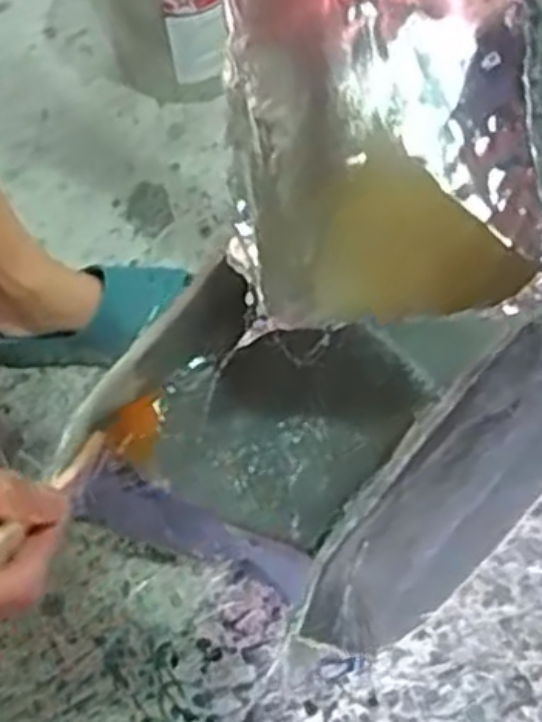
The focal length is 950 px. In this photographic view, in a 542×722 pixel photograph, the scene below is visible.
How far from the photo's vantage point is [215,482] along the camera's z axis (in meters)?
0.488

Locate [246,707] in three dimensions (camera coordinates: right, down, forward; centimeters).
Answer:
(-2.1, 30.0, 81.3)

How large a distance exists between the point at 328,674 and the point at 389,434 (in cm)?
41.7

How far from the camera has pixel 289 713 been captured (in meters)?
0.807

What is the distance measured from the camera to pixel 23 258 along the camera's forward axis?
2.821 ft

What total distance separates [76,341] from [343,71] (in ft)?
1.967

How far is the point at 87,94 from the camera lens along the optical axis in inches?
45.21

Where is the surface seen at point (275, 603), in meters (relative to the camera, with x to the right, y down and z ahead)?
(0.004, 0.221, 0.853)

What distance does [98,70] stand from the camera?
3.828ft

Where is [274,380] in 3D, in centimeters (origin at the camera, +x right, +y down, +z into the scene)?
(0.2, 1.1, 50.6)

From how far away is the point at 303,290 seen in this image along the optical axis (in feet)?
1.184

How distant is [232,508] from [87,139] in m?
0.735

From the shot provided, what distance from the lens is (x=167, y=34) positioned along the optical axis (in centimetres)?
104.5

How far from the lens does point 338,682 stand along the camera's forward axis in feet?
2.676

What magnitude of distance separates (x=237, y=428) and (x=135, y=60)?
2.400ft

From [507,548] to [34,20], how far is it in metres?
0.872

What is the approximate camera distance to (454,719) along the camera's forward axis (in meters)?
0.799
